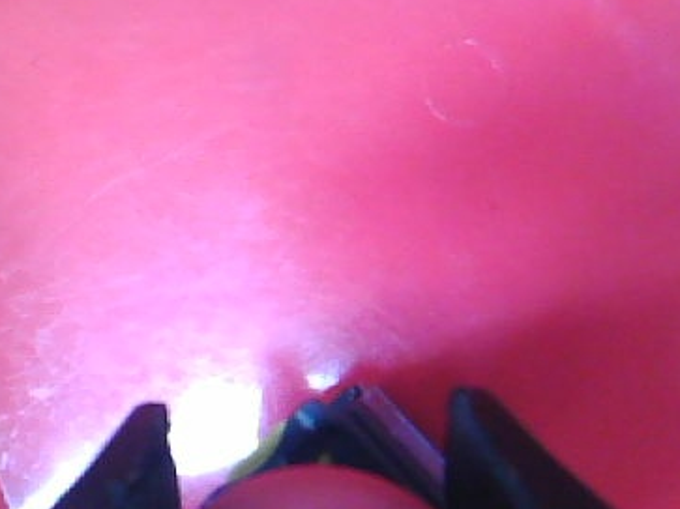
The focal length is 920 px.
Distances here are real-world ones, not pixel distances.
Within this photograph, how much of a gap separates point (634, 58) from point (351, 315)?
0.231 feet

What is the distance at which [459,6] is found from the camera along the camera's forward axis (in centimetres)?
17.5

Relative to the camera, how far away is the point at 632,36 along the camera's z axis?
0.17 m

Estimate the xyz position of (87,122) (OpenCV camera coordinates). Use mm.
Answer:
(-50, -26, 179)

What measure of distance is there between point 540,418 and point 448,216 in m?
0.04

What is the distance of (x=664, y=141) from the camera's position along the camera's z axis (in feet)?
0.56

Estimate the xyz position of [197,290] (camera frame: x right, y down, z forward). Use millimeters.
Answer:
(-27, 7, 174)

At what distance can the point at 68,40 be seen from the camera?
18.1 cm

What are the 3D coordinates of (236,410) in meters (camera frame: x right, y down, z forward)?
(-0.019, 0.029, 0.171)

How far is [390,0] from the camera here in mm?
176

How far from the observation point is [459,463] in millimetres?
105

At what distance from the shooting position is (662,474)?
16.7cm

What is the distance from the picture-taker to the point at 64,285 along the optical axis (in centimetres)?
17.7

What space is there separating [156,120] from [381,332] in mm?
60

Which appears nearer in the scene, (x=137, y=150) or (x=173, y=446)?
(x=173, y=446)

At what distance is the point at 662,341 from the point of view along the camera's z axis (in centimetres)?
16.8

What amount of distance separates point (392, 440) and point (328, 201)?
0.05 meters

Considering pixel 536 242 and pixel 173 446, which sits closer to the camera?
pixel 173 446

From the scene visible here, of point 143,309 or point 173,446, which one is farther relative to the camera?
point 143,309

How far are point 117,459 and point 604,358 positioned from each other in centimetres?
10.1

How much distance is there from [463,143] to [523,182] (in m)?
0.01
